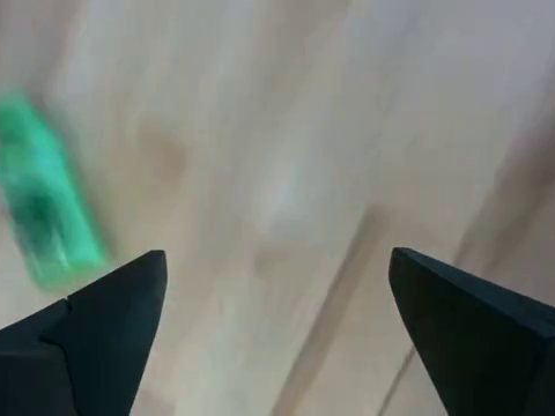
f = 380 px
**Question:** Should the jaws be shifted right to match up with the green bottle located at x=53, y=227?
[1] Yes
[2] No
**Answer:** [2] No

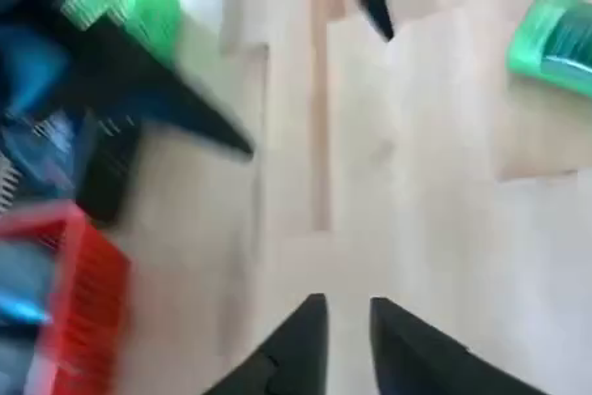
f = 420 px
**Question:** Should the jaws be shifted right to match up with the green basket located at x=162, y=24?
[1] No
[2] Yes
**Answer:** [1] No

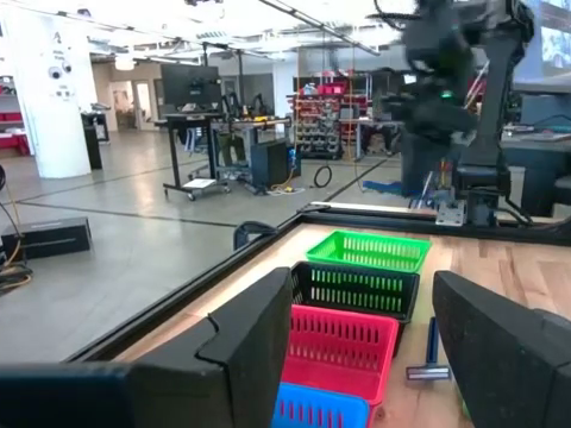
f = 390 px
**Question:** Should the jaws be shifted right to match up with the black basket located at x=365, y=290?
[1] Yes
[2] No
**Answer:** [1] Yes

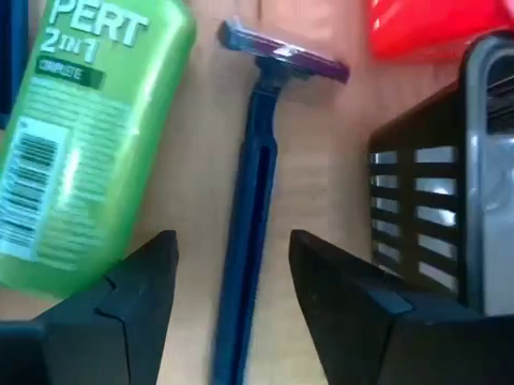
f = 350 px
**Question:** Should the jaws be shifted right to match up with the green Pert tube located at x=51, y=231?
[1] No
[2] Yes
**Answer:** [1] No

